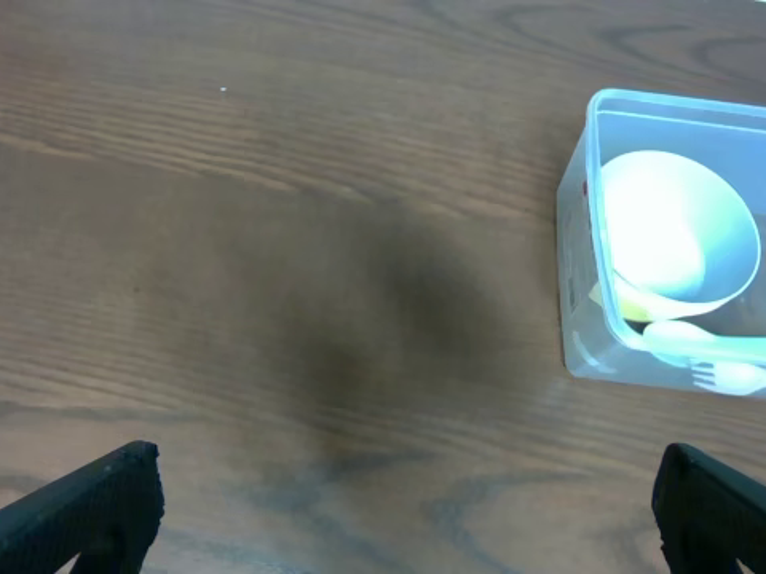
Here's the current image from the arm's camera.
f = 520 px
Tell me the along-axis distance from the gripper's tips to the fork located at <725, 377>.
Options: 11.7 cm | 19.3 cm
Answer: 19.3 cm
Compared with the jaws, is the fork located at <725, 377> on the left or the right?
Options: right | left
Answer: right
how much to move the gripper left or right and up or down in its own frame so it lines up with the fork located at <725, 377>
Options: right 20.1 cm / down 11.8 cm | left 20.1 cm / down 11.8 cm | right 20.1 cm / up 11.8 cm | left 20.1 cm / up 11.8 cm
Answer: right 20.1 cm / down 11.8 cm
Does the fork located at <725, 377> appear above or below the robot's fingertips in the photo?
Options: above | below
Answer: above
